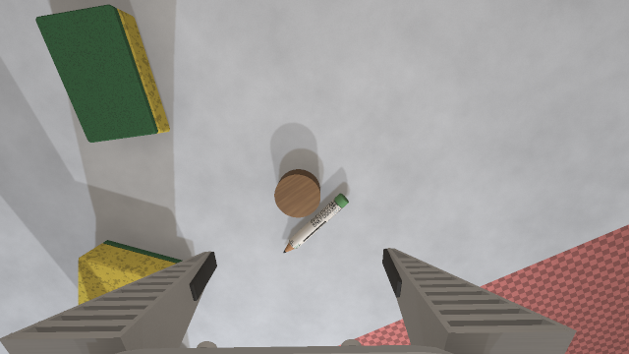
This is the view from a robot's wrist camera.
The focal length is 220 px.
What's the distance from my viewpoint to the point at (543, 88)? Reply in plain English. 8.3in.
What distance separates the marker at (316, 222) from the camera? Reply in plain English. Around 9.5in.
What depth would a depth sensor at the camera report for the sponge at (104, 72)? Reply in plain English. 7.5in or so.
what is distance of the cylinder at (298, 193) to the camera
Reply in plain English. The camera is 8.9in from the cylinder at (298, 193).
